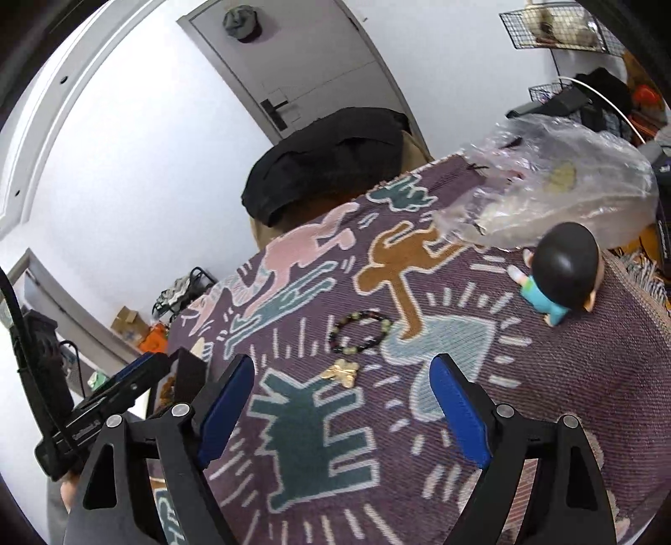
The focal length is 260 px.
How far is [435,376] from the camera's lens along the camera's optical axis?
0.11 m

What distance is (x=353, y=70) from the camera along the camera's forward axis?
1.17 m

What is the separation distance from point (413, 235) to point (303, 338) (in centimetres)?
20.4

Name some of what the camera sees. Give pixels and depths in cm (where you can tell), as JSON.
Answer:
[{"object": "crumpled clear plastic bag", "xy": [562, 185]}, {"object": "black garment", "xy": [331, 155], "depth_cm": 59.9}, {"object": "dark beaded bracelet", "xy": [361, 332]}, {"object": "purple patterned cloth", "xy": [545, 377], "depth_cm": 14.7}]

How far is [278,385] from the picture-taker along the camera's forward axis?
29.4 cm

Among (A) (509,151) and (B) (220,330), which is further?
(B) (220,330)

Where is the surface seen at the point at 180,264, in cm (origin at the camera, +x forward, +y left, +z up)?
(180.6, 129.1, 19.7)

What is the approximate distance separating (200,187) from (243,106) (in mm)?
620

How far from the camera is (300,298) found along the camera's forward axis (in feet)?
1.27

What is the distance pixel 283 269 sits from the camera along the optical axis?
46.9 cm

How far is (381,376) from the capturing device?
23.7cm

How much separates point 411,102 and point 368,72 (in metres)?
0.34

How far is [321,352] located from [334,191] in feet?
1.57

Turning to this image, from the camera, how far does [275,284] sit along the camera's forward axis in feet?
1.48

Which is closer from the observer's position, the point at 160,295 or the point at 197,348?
the point at 197,348

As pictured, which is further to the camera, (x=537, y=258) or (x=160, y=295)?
(x=160, y=295)

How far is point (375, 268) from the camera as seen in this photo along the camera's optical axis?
0.34 metres

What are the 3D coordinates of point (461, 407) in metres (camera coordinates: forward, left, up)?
(0.078, -0.044, -0.043)
